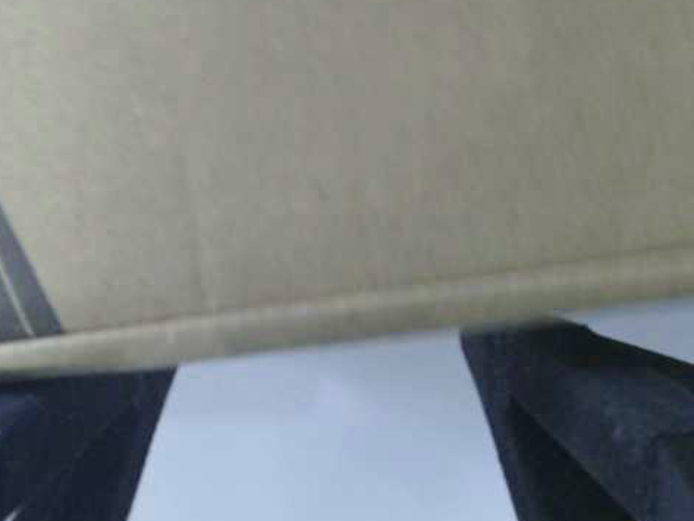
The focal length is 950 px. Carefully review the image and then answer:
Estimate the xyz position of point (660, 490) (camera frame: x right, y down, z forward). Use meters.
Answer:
(0.029, 0.021, 0.088)

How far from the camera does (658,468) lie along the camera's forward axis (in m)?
0.088

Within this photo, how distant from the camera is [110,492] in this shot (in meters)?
0.126

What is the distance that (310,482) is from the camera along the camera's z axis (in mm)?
228

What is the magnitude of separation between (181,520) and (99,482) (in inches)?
4.26

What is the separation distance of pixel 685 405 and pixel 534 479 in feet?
0.112

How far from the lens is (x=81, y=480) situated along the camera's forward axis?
0.125m

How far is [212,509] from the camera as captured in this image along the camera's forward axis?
22.9 centimetres

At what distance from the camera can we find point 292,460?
227 millimetres

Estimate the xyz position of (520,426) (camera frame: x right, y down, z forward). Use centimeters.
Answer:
(2.4, 2.3, 13.3)

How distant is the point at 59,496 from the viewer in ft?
0.397

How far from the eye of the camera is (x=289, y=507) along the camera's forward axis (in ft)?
0.751

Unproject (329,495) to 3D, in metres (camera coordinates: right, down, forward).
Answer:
(-0.004, 0.056, 0.229)

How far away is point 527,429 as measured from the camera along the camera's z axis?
5.21 inches
